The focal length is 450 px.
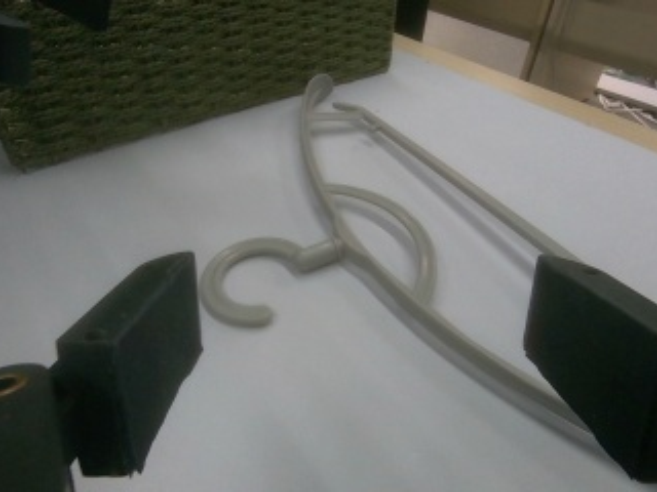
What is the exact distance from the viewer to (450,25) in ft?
6.76

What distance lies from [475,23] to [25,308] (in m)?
1.99

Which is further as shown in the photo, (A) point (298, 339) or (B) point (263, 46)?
(B) point (263, 46)

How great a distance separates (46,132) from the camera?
32.7 cm

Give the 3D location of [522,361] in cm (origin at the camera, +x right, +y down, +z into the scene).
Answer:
(9.4, 5.6, 21.8)

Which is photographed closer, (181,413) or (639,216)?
(181,413)

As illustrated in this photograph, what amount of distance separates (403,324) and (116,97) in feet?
0.92

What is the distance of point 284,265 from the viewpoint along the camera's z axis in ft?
0.86

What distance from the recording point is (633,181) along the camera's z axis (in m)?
0.34

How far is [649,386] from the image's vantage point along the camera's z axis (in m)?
0.07

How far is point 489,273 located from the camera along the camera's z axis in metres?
0.26

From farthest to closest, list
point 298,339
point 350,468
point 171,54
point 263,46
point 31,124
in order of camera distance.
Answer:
point 263,46 → point 171,54 → point 31,124 → point 298,339 → point 350,468

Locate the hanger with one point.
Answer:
(380, 236)

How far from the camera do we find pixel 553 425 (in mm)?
193

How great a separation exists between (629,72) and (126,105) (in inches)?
64.06

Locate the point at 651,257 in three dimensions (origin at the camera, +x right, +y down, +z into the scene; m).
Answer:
(0.199, 0.007, 0.276)

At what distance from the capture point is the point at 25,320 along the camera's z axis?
0.23 metres

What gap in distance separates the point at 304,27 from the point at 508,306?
0.31m
